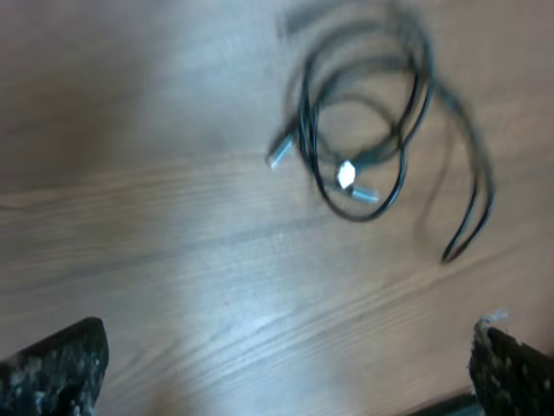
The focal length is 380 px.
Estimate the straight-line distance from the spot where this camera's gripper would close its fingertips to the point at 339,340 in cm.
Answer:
32.9

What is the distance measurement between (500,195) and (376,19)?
0.762 ft

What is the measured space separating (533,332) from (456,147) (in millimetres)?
307

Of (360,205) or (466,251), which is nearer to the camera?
(360,205)

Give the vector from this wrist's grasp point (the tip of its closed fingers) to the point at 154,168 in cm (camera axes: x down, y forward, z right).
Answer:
(-6.5, 20.2, -9.9)

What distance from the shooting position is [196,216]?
31.7 centimetres

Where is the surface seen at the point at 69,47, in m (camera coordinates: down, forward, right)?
(-0.108, 0.259, -0.140)

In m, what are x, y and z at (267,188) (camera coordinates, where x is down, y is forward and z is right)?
(-0.016, 0.325, -0.008)

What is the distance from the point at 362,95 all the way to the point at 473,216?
189 mm

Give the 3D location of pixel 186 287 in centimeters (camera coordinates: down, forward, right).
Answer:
(7.0, 33.5, -8.0)

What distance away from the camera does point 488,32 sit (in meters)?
0.331

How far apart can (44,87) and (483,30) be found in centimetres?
36.0

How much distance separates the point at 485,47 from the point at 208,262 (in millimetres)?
319

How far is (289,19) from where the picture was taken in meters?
0.286

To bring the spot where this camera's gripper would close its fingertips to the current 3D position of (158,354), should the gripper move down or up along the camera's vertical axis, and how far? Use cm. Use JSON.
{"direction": "down", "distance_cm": 10.1}

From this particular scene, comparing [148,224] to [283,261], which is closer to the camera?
[148,224]

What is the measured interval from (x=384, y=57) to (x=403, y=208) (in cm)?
14.3

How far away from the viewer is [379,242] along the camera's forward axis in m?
0.372

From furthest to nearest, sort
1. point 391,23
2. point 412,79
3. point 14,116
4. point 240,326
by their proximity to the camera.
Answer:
point 240,326
point 412,79
point 391,23
point 14,116

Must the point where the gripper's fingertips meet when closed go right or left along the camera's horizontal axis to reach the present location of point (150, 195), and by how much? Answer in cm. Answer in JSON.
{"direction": "left", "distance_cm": 10.4}

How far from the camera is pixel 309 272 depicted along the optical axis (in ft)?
1.190

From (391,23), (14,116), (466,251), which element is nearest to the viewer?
(14,116)

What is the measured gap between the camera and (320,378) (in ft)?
1.344

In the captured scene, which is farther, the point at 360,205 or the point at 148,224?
the point at 360,205

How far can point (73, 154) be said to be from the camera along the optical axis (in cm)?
28.0

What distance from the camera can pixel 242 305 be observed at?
1.167ft

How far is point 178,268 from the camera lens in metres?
0.328
